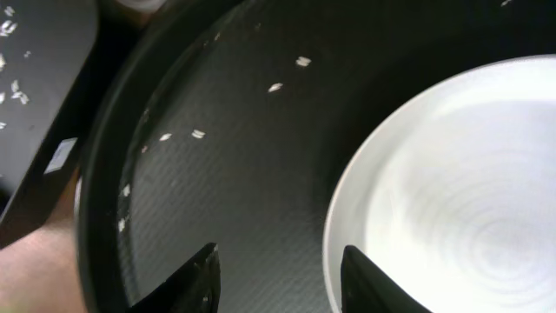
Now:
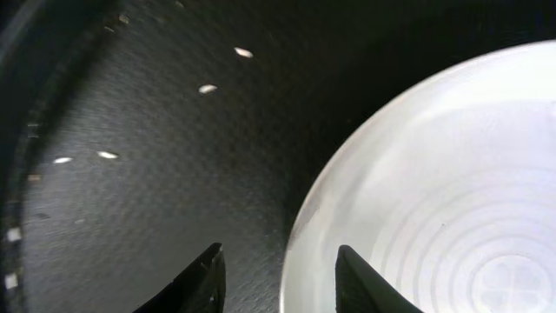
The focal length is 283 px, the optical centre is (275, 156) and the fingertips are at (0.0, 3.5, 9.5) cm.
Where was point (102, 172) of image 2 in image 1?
[193, 147]
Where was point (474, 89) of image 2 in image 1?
[470, 95]
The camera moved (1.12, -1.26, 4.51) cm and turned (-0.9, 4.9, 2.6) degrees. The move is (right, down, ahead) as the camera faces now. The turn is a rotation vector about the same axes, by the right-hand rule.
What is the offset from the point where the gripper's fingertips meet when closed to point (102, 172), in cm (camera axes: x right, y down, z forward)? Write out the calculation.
Match in image 1: (193, 147)
Lens distortion: small
Corrected for the turn = (193, 147) rotated by (0.9, -4.9, -2.6) degrees = (166, 147)
Shift in x = 166 - 102 = 64 px
Pixels from centre = 166 - 275 = -109 px
Depth = (focal length * move right - pixels from centre * move ahead) / shift = (283 * 1.12 - (-109) * 4.51) / 64 = (316.96 - (-491.59)) / 64 = 808.55 / 64 = 12.6 cm
Right of the camera = (x - centre x) * depth / focal length = (102 - 275) * 12.6 / 283 = -7.7 cm
Down from the camera = (y - centre y) * depth / focal length = (172 - 156) * 12.6 / 283 = 0.7 cm
Offset = (right, down, depth) - fingertips = (-7.7, 0.7, 12.6) - (0.0, 3.5, 9.5) = (-7.7, -2.8, 3.1) cm
Between the fingers? no
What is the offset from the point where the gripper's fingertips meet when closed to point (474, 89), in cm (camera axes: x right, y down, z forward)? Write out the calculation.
Match in image 1: (470, 95)
Lens distortion: small
Corrected for the turn = (470, 95) rotated by (0.9, -4.9, -2.6) degrees = (434, 86)
Shift in x = 434 - 474 = -40 px
Pixels from centre = 434 - 275 = 159 px
Depth = (focal length * move right - pixels from centre * move ahead) / shift = (283 * 1.12 - 159 * 4.51) / (-40) = (316.96 - 717.09) / (-40) = -400.13 / (-40) = 10.0 cm
Right of the camera = (x - centre x) * depth / focal length = (474 - 275) * 10.0 / 283 = 7.0 cm
Down from the camera = (y - centre y) * depth / focal length = (89 - 156) * 10.0 / 283 = -2.4 cm
Offset = (right, down, depth) - fingertips = (7.0, -2.4, 10.0) - (0.0, 3.5, 9.5) = (7.0, -5.9, 0.5) cm
Between the fingers? no
